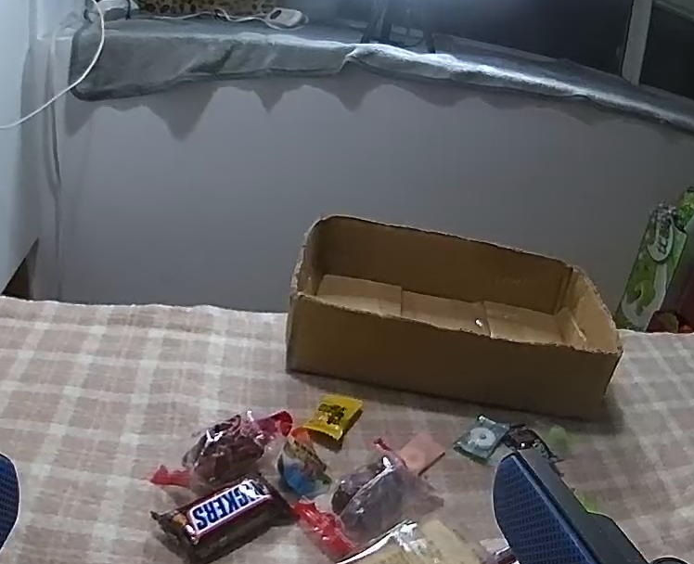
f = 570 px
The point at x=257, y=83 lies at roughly 0.783 meters from the camera.
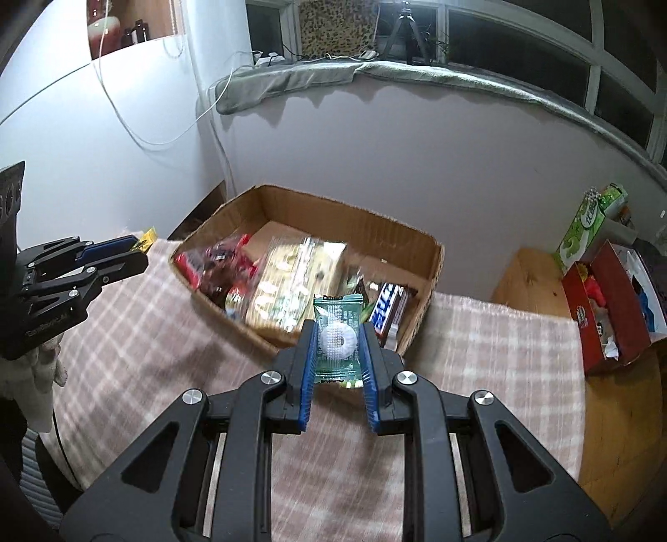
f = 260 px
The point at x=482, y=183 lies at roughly 0.542 meters from the camera.
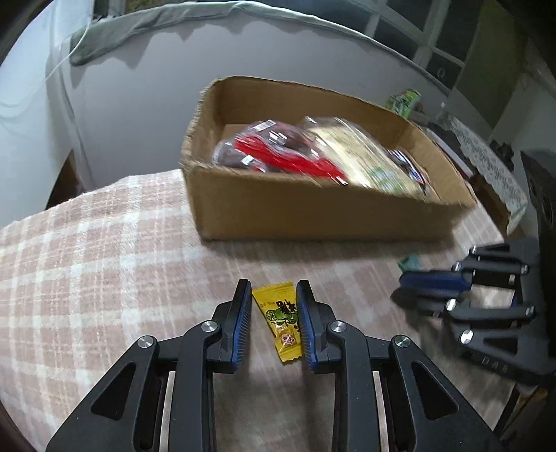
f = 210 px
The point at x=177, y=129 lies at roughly 0.498 meters from the camera.
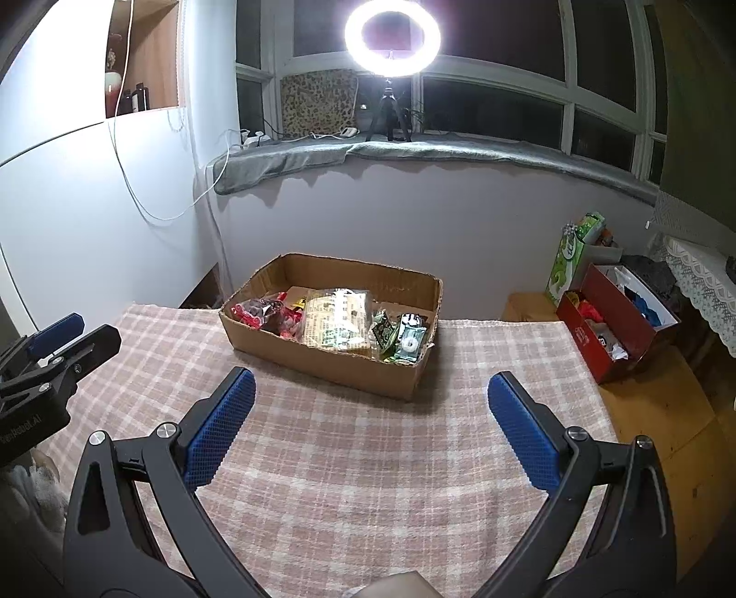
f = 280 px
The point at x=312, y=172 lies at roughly 0.686 meters from the camera.
